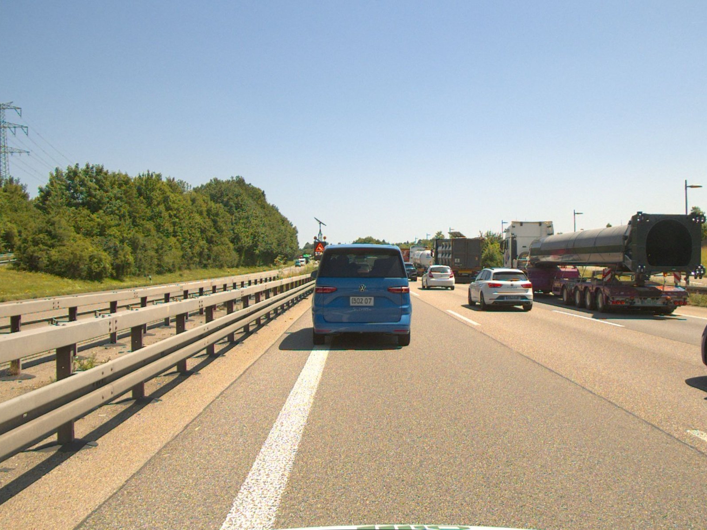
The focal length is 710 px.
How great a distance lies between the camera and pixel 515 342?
1421 cm

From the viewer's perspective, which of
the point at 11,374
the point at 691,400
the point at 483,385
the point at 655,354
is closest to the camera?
the point at 691,400

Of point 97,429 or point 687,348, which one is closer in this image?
point 97,429

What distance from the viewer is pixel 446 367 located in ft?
35.1

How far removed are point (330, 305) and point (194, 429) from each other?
622 centimetres

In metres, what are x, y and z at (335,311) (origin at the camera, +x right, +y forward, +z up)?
(-0.31, 12.78, -0.79)

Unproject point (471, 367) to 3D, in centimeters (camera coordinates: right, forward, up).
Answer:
(176, 1060, -146)

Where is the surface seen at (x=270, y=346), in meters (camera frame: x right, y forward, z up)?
(-1.56, 13.50, -1.46)

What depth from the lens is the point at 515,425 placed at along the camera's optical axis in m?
6.77

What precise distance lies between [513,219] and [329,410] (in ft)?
111

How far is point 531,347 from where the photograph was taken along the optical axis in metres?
13.4

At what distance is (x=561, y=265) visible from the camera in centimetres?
3630

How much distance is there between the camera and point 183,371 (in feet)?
32.5

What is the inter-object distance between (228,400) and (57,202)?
240 feet

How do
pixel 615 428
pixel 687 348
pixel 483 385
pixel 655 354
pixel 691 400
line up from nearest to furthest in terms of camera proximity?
pixel 615 428
pixel 691 400
pixel 483 385
pixel 655 354
pixel 687 348

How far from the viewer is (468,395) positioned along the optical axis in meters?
8.28

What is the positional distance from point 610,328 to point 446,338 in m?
5.06

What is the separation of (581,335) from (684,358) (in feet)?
12.4

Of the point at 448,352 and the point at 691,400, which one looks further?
the point at 448,352

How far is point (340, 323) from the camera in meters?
12.8

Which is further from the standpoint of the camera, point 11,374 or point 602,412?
point 11,374

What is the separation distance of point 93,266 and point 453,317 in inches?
2207

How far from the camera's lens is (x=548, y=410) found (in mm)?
7436
